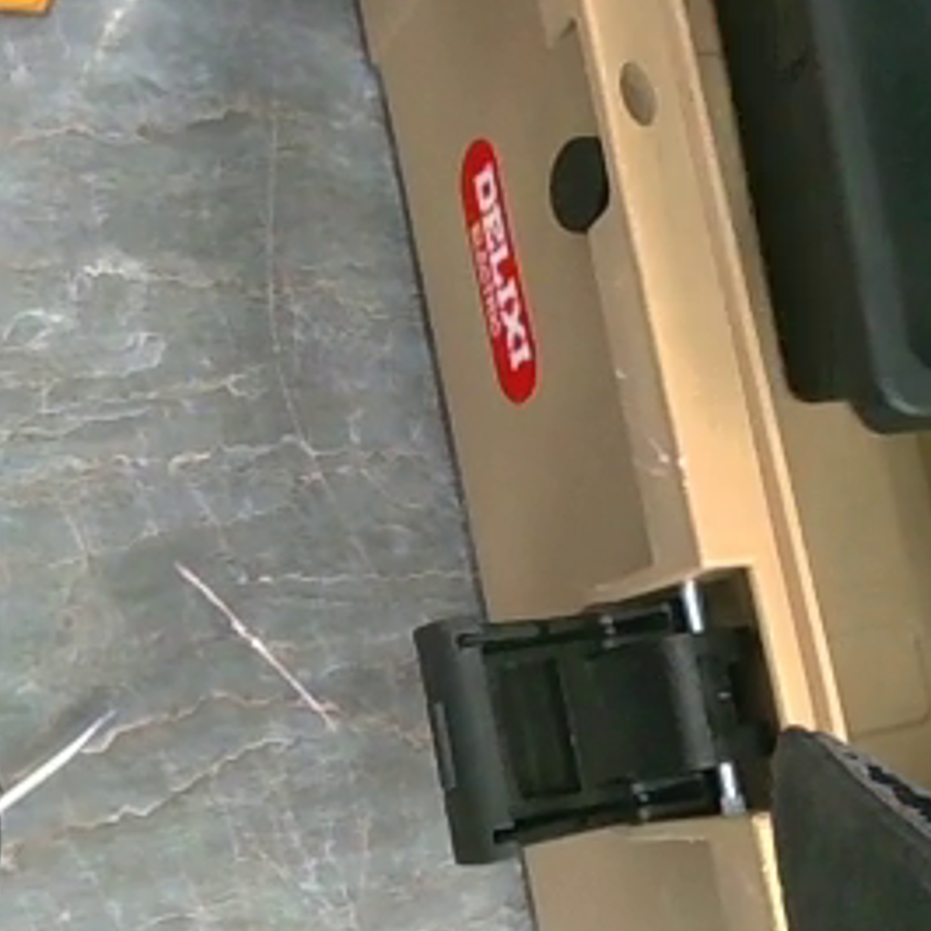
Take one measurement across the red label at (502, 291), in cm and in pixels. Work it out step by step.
Real size: about 7.7 cm
Edge pixels: (472, 145), (524, 399)
Size in pixels = sqrt((524 - 472)^2 + (399 - 145)^2) = 259 px
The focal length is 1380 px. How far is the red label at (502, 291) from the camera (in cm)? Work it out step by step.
Depth = focal length * real size / size in pixels = 1380 * 7.7 / 259 = 41.0 cm
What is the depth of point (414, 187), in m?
0.447
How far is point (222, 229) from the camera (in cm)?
44.0
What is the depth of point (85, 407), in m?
0.412
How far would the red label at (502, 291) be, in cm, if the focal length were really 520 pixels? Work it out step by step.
Depth = focal length * real size / size in pixels = 520 * 7.7 / 259 = 15.5 cm
